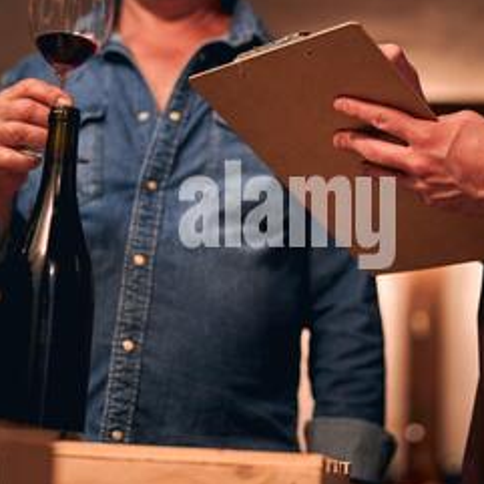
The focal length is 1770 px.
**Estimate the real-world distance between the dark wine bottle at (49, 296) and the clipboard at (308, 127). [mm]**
It comes to 306 mm.

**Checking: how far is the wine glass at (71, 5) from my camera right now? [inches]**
Estimated at 68.5 in.

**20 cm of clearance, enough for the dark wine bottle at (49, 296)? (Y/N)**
Y

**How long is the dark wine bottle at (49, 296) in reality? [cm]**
Probably 29.2 cm.

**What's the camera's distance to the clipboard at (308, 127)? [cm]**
I'd say 173.4 cm.

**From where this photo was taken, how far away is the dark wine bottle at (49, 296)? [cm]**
Roughly 163.6 cm.

